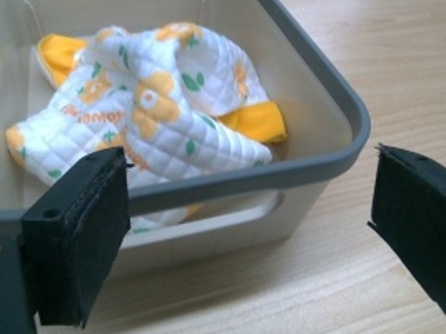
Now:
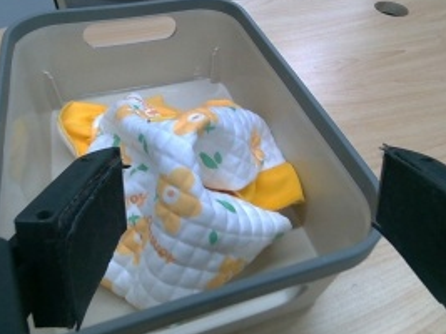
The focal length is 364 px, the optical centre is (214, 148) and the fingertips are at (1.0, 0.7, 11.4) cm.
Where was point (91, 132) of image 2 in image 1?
[71, 64]
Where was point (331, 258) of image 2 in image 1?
[310, 161]
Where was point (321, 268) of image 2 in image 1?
[299, 171]
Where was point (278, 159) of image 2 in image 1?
[262, 97]
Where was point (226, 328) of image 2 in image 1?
[199, 240]
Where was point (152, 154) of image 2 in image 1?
[132, 63]
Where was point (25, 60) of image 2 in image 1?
out of view
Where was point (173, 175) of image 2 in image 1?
[152, 78]
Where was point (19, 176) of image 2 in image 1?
out of view
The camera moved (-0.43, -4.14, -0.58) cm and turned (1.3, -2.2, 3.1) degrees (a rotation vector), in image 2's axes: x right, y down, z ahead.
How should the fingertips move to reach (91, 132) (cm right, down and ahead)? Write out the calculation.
Same point in image 1: (71, 64)
Lens distortion: small
Corrected for the turn = (71, 64) rotated by (-1.3, 2.2, -3.1) degrees = (84, 81)
Parallax in y = 81 - 132 = -51 px
Pixels from centre = 81 - 148 = -67 px
Depth = (focal length * move down - pixels from centre * move ahead) / parallax = (364 * (-4.14) - (-67) * (-0.58)) / (-51) = (-1506.96 - 38.86) / (-51) = -1545.82 / (-51) = 30.3 cm
Right of the camera = (x - centre x) * depth / focal length = (91 - 214) * 30.3 / 364 = -10.2 cm
Down from the camera = (y - centre y) * depth / focal length = (132 - 148) * 30.3 / 364 = -1.3 cm
From the fingertips = (right, down, depth) - fingertips = (-10.2, -1.3, 30.3) - (1.0, 0.7, 11.4) = (-11.2, -2.0, 18.9) cm
Between the fingers? no
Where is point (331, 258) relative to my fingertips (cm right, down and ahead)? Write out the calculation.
Same point in image 1: (310, 161)
Lens distortion: small
Corrected for the turn = (310, 161) rotated by (-1.3, 2.2, -3.1) degrees = (326, 164)
Parallax in y = 164 - 258 = -94 px
Pixels from centre = 164 - 148 = 16 px
Depth = (focal length * move down - pixels from centre * move ahead) / parallax = (364 * (-4.14) - 16 * (-0.58)) / (-94) = (-1506.96 - (-9.28)) / (-94) = -1497.68 / (-94) = 15.9 cm
Right of the camera = (x - centre x) * depth / focal length = (331 - 214) * 15.9 / 364 = 5.1 cm
Down from the camera = (y - centre y) * depth / focal length = (258 - 148) * 15.9 / 364 = 4.8 cm
From the fingertips = (right, down, depth) - fingertips = (5.1, 4.8, 15.9) - (1.0, 0.7, 11.4) = (4.1, 4.1, 4.5) cm
Between the fingers? no
